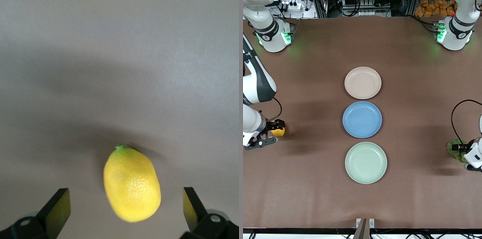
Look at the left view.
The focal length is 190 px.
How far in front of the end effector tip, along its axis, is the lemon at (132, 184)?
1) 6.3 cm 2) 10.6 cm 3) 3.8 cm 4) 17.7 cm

3

